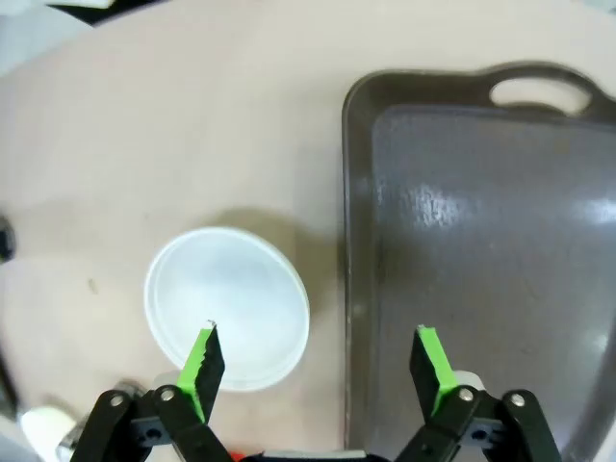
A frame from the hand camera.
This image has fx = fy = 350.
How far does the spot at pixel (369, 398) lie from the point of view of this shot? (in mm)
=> 267 mm.
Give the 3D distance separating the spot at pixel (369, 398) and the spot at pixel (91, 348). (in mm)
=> 279 mm.
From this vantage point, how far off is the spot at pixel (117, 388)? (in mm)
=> 304 mm.
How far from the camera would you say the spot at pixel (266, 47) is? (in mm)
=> 221 mm.
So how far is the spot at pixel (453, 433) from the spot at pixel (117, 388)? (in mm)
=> 346 mm.
